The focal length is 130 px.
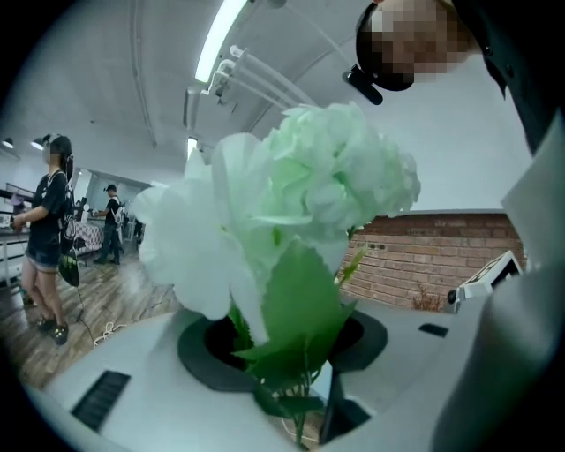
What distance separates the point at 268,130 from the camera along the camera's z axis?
208.6 centimetres

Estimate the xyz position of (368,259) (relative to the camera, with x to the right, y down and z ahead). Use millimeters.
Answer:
(648, 239, 874)

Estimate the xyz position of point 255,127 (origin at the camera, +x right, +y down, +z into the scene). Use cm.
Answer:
(-47.2, -181.3, 202.8)

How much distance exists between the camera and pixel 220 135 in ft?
7.368

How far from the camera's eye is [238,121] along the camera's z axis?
6.599 feet

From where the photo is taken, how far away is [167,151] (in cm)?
283.7

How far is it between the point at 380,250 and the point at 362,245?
141 mm

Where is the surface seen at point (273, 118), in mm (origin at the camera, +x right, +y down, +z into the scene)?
(-142, -1816, 1828)

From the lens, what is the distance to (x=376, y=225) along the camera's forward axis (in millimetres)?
873

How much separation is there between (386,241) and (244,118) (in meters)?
2.781

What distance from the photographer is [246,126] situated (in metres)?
2.140

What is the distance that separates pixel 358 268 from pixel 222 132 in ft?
10.538

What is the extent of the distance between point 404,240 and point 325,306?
3.379 feet

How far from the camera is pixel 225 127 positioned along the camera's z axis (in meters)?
2.141

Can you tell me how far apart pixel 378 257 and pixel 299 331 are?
104.7cm

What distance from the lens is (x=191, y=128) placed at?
1680 mm

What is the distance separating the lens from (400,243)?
2.352 feet

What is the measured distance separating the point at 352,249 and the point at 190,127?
9.502ft
